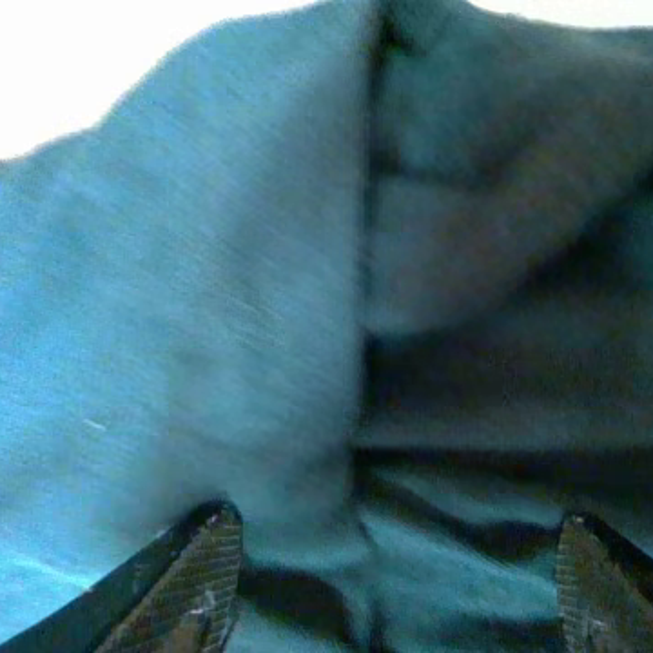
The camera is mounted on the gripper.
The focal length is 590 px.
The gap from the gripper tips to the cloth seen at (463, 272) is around 45 millimeters.
